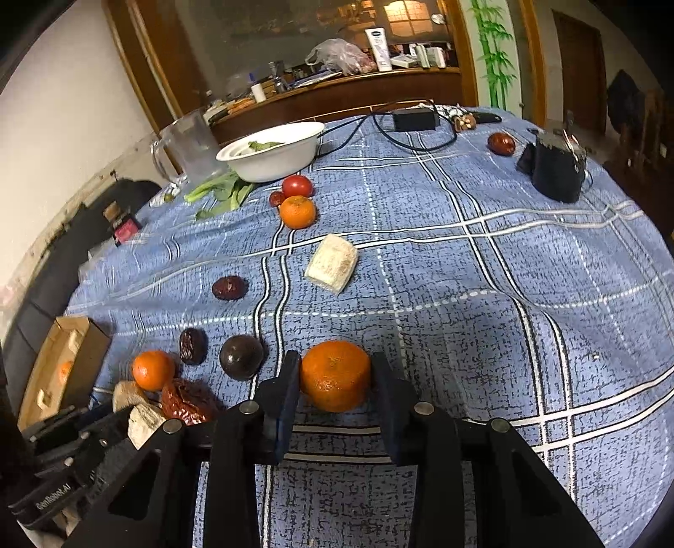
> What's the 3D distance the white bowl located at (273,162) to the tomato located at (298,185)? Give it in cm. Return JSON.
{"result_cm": 6.9}
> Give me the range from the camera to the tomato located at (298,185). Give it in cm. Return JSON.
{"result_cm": 24.9}
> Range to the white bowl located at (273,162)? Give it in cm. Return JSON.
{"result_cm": 28.1}
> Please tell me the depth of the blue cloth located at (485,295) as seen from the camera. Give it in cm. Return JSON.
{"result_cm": 11.9}
